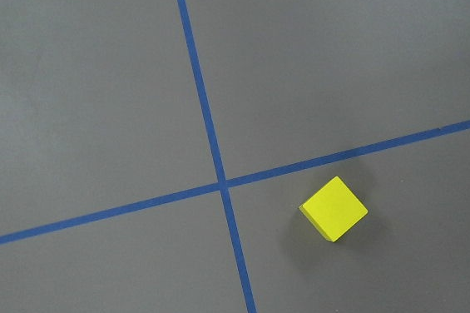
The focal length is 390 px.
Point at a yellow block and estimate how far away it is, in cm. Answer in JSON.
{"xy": [334, 209], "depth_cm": 41.4}
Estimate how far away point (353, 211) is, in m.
0.41
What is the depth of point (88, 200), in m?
0.48
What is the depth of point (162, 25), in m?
0.50
